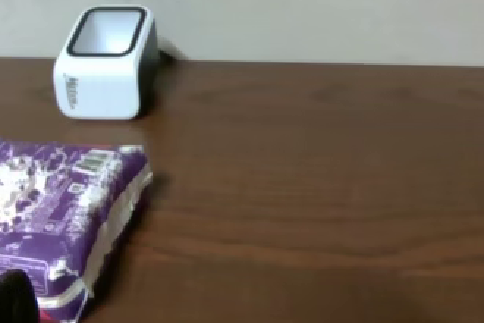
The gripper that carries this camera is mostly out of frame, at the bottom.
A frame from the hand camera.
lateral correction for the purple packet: Left
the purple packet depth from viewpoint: 28.4 cm
